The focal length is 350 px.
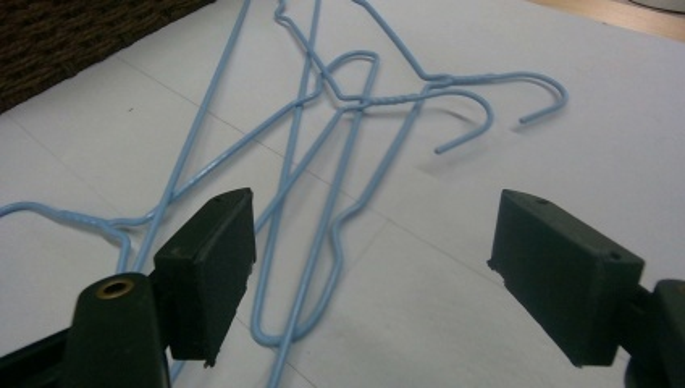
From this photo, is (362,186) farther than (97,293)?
Yes

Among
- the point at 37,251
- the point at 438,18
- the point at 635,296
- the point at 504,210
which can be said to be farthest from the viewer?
the point at 438,18

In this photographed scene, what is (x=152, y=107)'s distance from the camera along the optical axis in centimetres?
26.5

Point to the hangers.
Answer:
[323, 162]

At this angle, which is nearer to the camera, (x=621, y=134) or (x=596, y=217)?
(x=596, y=217)

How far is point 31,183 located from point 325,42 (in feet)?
0.791

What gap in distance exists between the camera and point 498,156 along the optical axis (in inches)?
9.08

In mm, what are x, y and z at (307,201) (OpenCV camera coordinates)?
(-20, 5, 212)

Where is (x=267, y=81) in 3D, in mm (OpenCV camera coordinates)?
(-59, -89, 281)

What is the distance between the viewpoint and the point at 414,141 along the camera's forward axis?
0.787 feet

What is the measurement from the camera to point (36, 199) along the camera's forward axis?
21.6 centimetres

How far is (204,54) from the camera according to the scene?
0.304 m

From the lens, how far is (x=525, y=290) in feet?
0.282

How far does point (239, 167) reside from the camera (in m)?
0.229

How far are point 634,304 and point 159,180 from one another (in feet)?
0.774

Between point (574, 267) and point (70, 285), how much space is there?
224mm

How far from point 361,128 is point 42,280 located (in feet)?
0.675

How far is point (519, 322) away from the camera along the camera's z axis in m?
0.168
